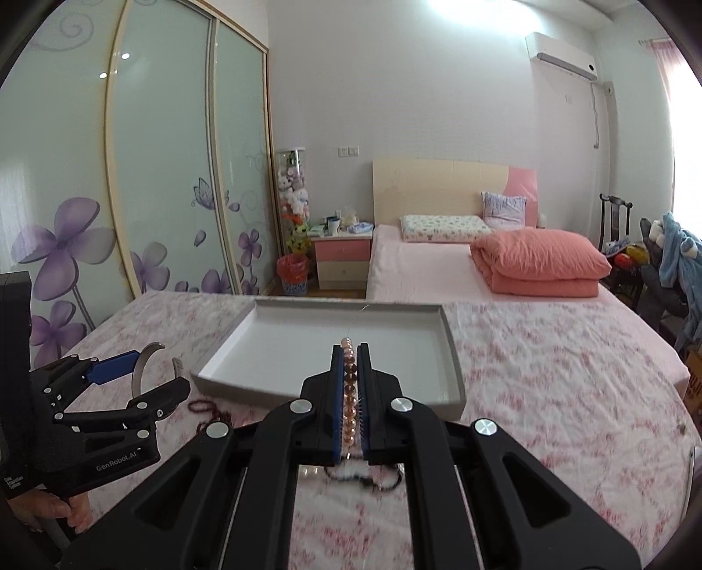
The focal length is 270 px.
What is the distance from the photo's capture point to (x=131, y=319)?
0.465m

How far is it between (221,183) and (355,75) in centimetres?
142.7

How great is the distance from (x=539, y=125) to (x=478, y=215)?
1132mm

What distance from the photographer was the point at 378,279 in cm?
133.0

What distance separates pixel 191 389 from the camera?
11.84 inches

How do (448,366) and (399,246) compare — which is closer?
(448,366)

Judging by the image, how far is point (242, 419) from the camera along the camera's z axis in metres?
0.263

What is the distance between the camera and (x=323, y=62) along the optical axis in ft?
5.664

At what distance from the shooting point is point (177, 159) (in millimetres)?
1077

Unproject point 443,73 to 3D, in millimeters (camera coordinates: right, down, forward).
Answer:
(777, -1770, 1646)

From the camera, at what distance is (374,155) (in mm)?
2047

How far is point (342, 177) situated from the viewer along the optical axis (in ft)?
7.075

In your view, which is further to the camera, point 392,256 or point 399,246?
point 399,246

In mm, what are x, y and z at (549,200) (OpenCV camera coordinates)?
(1862, -794, 1943)

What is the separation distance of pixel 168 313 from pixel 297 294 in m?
1.641

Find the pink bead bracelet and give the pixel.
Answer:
(349, 386)

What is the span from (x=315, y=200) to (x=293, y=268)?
2.150 feet
